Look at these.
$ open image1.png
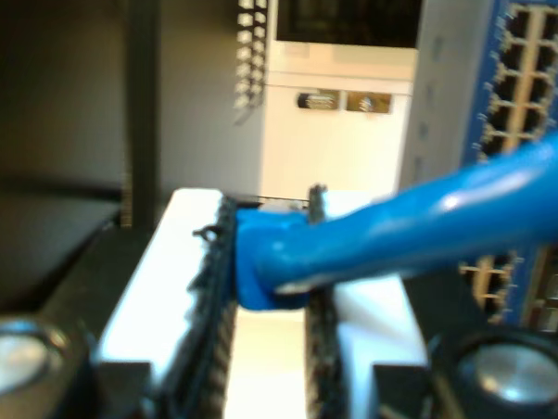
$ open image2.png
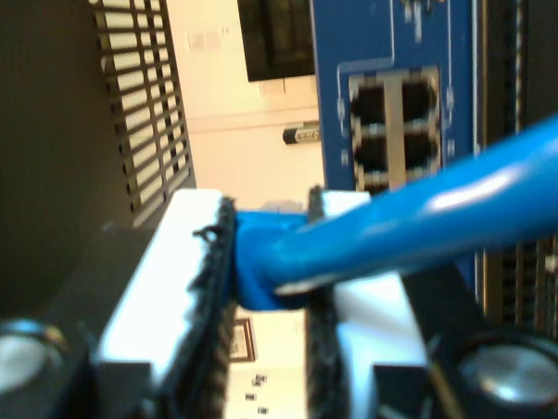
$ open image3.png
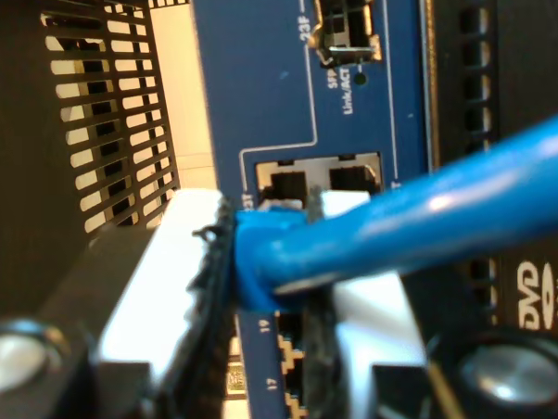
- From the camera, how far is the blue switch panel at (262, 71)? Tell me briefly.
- That's 114 mm.
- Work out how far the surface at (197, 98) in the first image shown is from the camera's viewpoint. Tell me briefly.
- 371 mm or so.
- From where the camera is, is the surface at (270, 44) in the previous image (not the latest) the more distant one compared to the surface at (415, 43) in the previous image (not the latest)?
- yes
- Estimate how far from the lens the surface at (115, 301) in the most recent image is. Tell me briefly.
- Roughly 74 mm from the viewpoint.
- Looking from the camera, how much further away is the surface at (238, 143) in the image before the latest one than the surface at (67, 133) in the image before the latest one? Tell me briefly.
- 2639 mm, approximately.
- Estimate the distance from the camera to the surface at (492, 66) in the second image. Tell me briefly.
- It's roughly 150 mm from the lens.
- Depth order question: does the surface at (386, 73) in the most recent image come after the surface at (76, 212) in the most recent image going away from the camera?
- no
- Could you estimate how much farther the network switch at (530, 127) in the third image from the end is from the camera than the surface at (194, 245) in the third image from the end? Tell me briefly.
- The gap is 176 mm.
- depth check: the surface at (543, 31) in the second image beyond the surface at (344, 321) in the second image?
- yes
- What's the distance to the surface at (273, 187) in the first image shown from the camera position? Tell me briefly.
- Estimated at 3016 mm.
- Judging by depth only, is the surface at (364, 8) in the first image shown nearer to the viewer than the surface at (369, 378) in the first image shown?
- no
